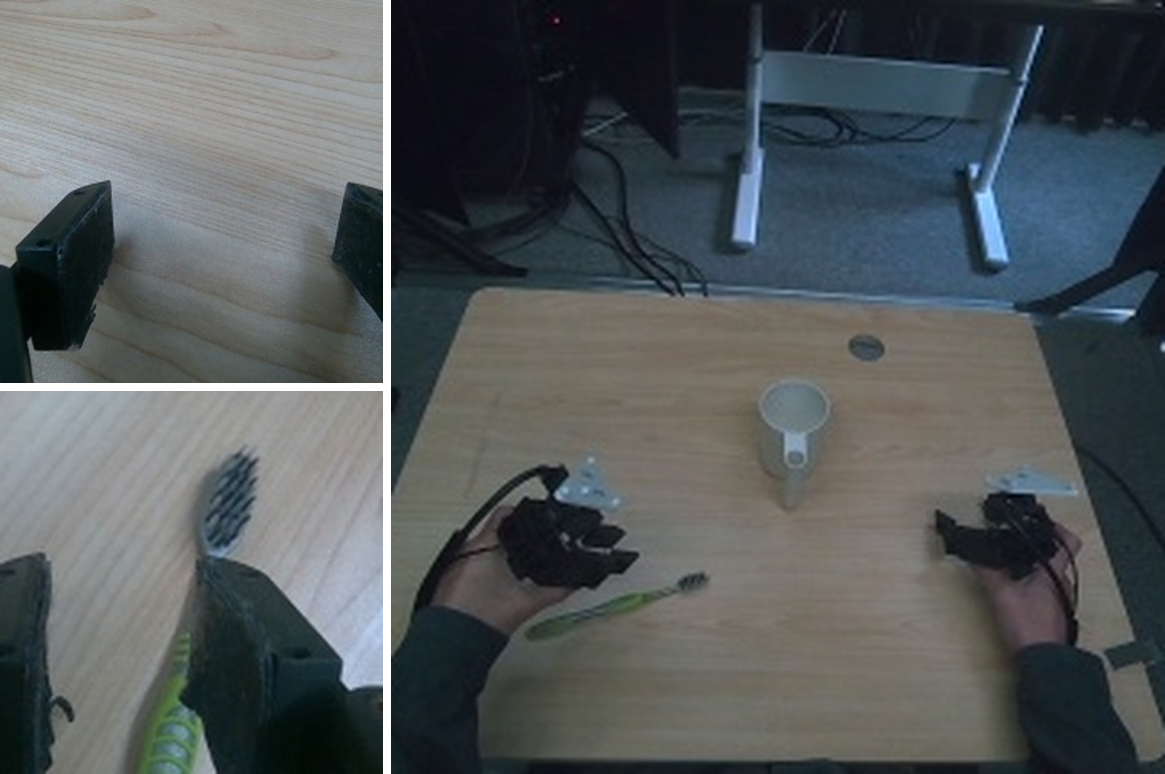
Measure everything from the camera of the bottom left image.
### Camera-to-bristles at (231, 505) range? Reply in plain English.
The camera is 0.180 m from the bristles at (231, 505).

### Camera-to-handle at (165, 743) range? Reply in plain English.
The camera is 0.162 m from the handle at (165, 743).

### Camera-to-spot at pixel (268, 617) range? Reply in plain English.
The camera is 0.090 m from the spot at pixel (268, 617).

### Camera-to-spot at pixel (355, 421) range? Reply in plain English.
The camera is 0.213 m from the spot at pixel (355, 421).

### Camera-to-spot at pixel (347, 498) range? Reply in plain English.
The camera is 0.204 m from the spot at pixel (347, 498).

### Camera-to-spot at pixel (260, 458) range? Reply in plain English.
The camera is 0.202 m from the spot at pixel (260, 458).

